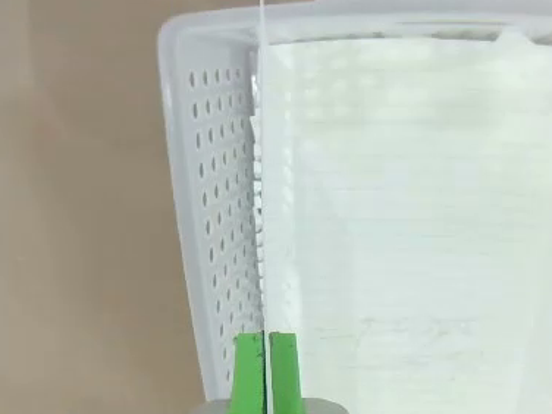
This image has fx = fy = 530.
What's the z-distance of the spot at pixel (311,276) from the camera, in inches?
10
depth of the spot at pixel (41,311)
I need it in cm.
33
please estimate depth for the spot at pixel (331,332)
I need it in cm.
27
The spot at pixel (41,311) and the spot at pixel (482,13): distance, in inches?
12
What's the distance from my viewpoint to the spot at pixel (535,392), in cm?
25
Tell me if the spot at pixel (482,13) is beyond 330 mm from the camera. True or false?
False
